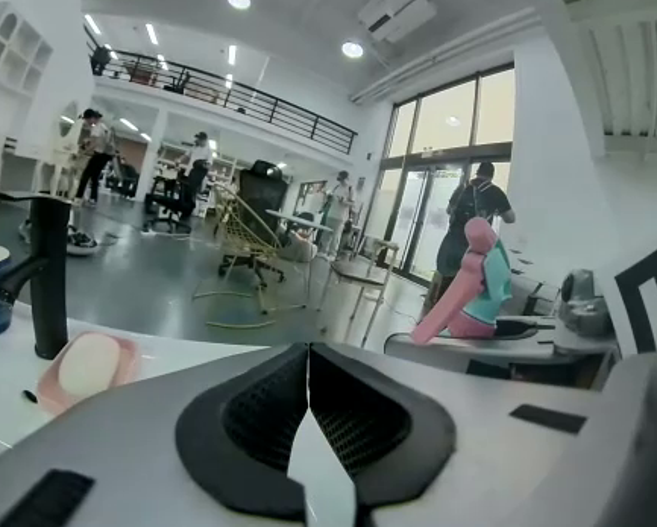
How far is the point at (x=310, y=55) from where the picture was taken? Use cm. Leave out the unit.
441.4

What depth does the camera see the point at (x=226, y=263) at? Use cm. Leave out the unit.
193.4

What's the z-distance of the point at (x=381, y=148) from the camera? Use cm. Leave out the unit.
534.1

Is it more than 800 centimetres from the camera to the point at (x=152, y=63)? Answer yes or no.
no

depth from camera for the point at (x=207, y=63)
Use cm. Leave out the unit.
413.7

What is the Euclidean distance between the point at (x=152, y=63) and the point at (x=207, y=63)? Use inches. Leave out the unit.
56.9

